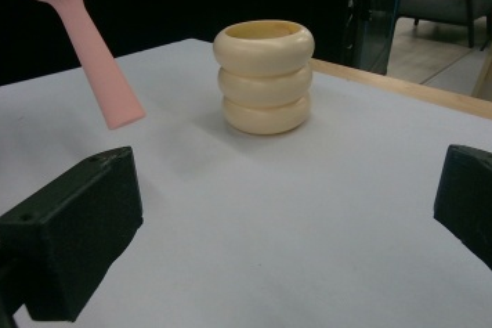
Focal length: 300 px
(1) Determine the physical width of the cup. (Unit: cm)
Solution: roughly 9.7 centimeters
